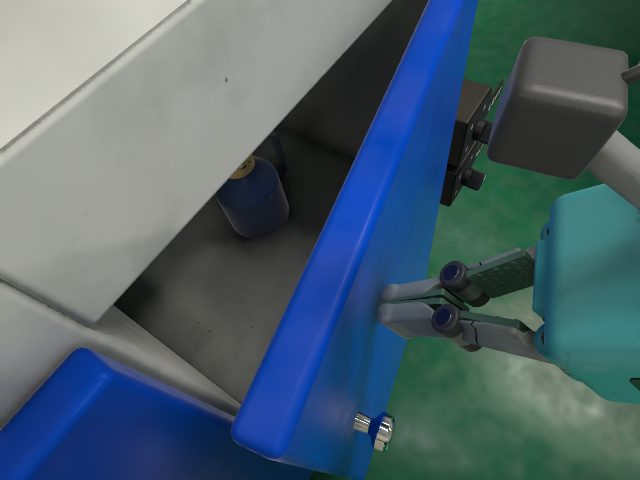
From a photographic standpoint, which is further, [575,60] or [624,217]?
[624,217]

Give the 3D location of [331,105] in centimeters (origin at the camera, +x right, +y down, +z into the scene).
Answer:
(1.4, -16.8, 51.2)

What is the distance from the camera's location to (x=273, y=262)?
50.0 centimetres

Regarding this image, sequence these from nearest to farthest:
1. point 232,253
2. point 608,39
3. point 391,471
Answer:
point 232,253 → point 391,471 → point 608,39

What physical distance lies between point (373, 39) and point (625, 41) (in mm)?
1246

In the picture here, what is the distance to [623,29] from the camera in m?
1.243

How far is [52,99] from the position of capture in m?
0.122

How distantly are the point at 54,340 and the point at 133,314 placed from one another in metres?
0.358

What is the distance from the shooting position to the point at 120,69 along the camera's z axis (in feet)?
0.436

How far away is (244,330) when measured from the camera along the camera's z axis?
46.0cm

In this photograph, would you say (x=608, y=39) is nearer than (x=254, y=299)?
No

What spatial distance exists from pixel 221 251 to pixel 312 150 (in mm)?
195

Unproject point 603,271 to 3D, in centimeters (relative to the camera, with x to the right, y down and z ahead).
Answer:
(9.5, 1.1, 13.7)

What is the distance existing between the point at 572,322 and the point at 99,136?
0.169m

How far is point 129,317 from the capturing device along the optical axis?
48.9cm

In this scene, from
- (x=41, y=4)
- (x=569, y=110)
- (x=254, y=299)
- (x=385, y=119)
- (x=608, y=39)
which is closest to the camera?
(x=569, y=110)

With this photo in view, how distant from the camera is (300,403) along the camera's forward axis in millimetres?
142

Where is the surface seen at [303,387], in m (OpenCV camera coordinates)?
(-0.006, 0.052, 0.144)

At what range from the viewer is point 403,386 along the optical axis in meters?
0.805

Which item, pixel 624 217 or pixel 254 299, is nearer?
pixel 624 217

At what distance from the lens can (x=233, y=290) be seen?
1.600ft

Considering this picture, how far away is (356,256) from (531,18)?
1.525 meters

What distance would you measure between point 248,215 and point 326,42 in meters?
0.278
